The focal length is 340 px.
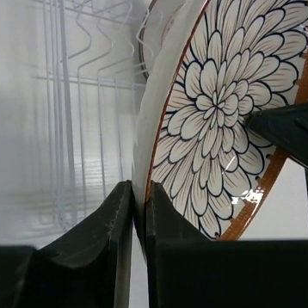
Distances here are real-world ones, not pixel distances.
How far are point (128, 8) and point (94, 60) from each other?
131mm

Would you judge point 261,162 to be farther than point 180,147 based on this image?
Yes

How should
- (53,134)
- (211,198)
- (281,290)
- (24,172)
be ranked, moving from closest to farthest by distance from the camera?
(281,290), (211,198), (24,172), (53,134)

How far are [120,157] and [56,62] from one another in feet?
0.544

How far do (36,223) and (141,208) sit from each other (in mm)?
340

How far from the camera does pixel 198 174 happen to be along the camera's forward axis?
0.218 meters

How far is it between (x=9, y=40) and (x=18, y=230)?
239 mm

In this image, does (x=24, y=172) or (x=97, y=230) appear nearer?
(x=97, y=230)

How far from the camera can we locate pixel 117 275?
7.7cm

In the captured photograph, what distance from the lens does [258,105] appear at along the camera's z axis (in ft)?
0.801

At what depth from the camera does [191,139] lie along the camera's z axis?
198 millimetres

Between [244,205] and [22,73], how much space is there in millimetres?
331

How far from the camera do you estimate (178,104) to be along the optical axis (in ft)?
0.574

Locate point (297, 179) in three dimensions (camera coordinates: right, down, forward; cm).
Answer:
(35.3, 6.2, 82.8)

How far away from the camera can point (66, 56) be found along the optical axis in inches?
18.63

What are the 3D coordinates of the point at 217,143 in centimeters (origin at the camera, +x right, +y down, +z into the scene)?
(4.2, -0.7, 22.3)

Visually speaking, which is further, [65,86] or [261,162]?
[65,86]

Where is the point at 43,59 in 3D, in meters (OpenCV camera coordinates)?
(-0.150, -0.128, 0.454)

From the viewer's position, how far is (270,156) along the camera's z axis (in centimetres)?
27.0

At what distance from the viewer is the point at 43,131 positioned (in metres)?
0.444

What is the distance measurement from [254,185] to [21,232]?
291 mm

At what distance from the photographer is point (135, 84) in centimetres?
54.7

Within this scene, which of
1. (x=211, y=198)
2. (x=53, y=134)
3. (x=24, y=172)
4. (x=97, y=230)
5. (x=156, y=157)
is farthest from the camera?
(x=53, y=134)
